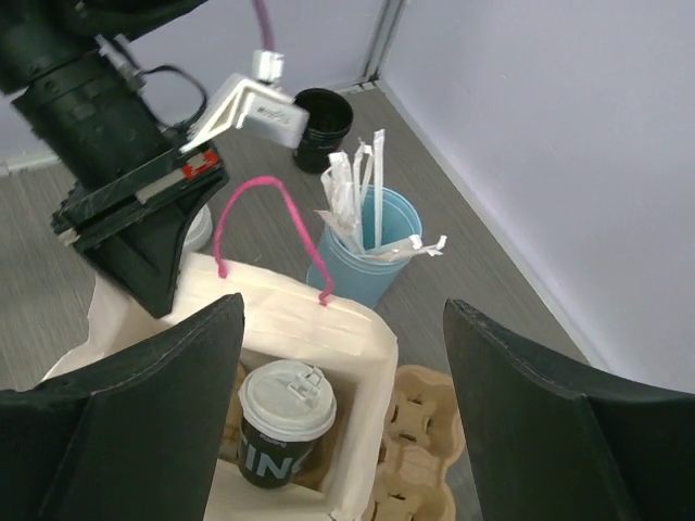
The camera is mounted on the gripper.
1. L/R offset to the paper bag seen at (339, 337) from the tips? Use centimetres.
0.5cm to the left.
2. The paper bag: how far in front of the fingers, along the direction the hand points? Use centimetres.
7.6cm.
3. Is it a move to the right to line the TCP up with the black cup seen at (268, 464)?
No.
4. How far is the white lid seen at (288, 401) from the end of the gripper fingers? Use centimetres.
24.3cm.
5. What is the forward (approach-axis) distance from the jaw tips to the black cup seen at (268, 464)? Use centimetres.
1.8cm.
